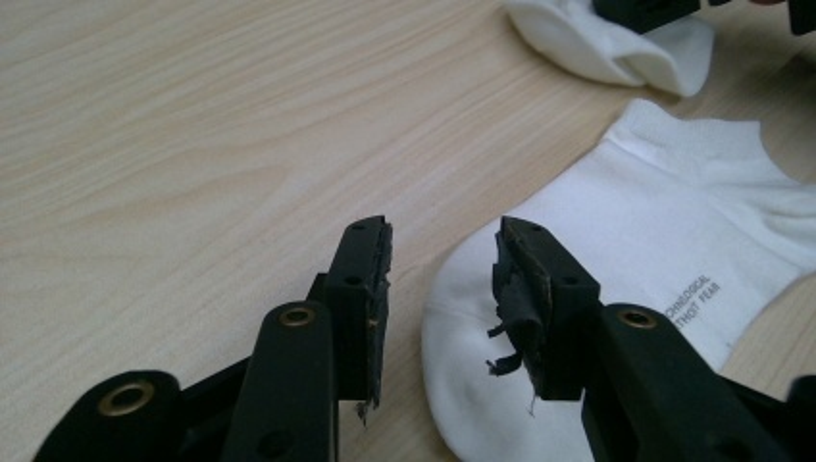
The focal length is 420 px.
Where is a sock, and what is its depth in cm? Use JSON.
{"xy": [661, 58], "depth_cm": 18.5}
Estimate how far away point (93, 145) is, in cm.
15.1
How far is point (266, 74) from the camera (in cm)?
17.7
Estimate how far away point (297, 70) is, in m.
0.18
